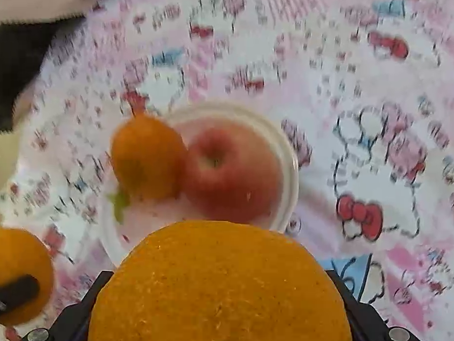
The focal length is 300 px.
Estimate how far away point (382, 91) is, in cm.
26.8
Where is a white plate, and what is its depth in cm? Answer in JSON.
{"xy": [144, 219], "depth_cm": 30.3}
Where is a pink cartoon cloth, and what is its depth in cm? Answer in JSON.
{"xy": [435, 62], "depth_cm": 25.1}
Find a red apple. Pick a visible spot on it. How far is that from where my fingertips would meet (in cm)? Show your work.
Where the fingertips would meet: pixel (220, 277), depth ~ 12.9 cm
Red apple: pixel (231, 170), depth ~ 22.4 cm
Forward = object depth - fingertip depth = 22.4 - 12.9 = 9.5 cm
Right of the fingertips ~ 0.9 cm
Down from the fingertips ~ -5.4 cm
Total distance = sqrt(forward**2 + right**2 + down**2) = sqrt(9.5**2 + 0.9**2 + (-5.4)**2) = 11.0 cm
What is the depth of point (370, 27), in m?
0.301
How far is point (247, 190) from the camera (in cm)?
22.8
